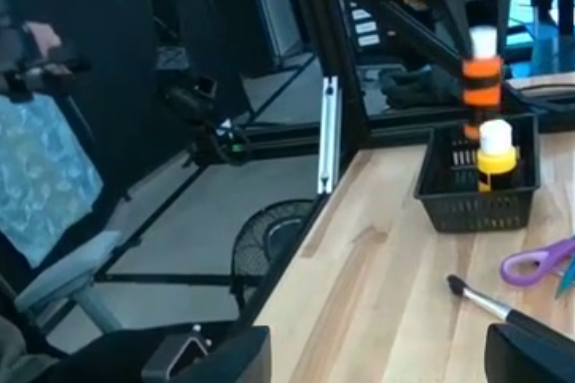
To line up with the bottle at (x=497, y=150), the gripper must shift right.
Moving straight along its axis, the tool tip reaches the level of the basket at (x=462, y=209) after 0.38 m.
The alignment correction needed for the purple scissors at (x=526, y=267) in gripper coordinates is 0.15 m right and 0.10 m down.
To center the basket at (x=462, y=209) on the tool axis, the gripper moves 0.10 m right and 0.07 m down.
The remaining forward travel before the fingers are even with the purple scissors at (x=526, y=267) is 0.32 m.
